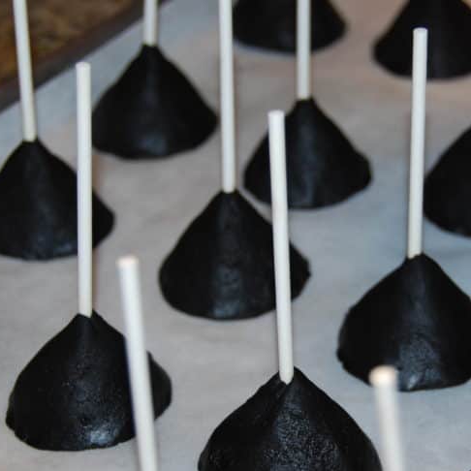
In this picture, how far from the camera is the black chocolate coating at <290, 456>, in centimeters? 57.9 centimeters
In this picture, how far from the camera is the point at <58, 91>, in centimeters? 76.5 centimeters
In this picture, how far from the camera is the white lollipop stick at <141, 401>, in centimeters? 47.9 centimeters
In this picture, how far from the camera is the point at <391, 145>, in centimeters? 76.2 centimeters
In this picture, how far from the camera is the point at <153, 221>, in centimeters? 72.0 centimeters
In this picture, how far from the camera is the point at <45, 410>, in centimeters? 60.7 centimeters
